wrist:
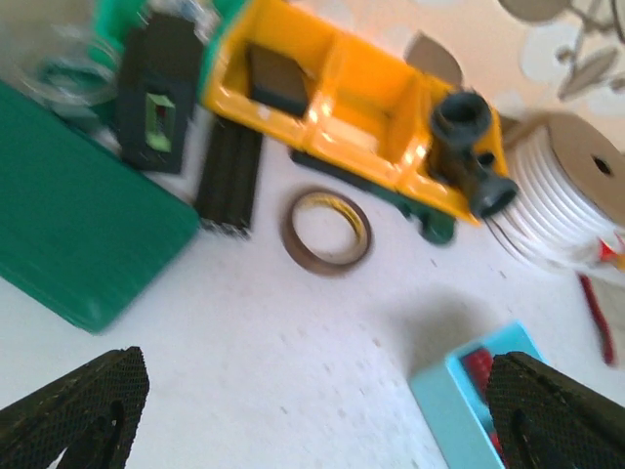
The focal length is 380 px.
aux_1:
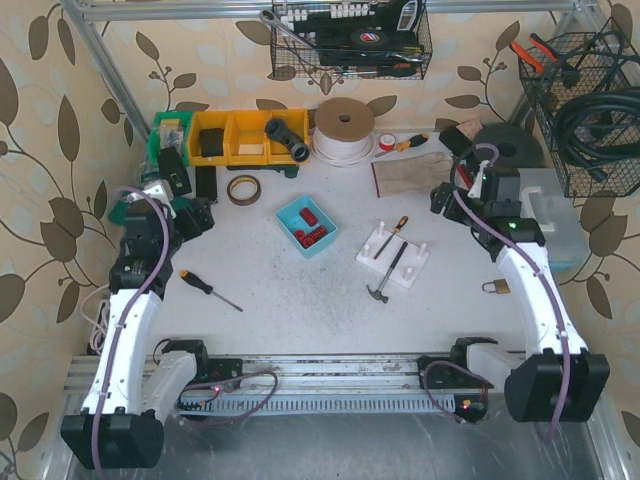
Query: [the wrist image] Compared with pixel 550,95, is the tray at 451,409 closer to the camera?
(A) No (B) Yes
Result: (B)
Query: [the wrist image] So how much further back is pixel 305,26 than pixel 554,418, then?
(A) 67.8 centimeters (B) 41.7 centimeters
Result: (B)
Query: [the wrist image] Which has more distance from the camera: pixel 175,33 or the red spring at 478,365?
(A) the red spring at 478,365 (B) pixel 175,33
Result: (A)
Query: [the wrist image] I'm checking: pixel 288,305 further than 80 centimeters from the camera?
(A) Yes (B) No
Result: (B)
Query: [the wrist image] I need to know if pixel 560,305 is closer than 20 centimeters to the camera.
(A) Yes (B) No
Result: (B)
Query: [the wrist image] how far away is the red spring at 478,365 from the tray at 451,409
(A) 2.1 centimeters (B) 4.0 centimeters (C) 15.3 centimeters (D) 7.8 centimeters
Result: (D)
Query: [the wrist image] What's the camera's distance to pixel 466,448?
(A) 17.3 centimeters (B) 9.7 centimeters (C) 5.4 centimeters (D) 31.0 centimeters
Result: (D)
